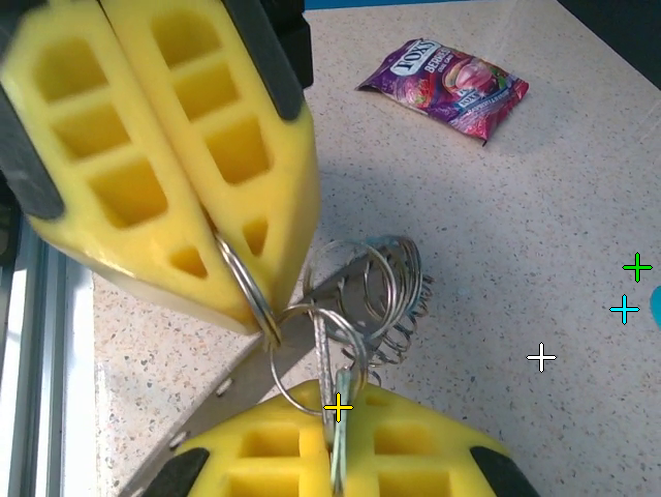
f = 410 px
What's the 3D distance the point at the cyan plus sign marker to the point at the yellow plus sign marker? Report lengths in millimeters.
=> roughly 370 mm
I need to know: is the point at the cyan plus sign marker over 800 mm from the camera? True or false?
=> false
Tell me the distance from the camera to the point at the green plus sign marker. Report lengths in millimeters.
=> roughly 369 mm
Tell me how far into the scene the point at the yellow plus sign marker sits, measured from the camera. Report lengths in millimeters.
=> roughly 68 mm
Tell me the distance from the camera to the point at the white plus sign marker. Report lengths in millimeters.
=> roughly 310 mm
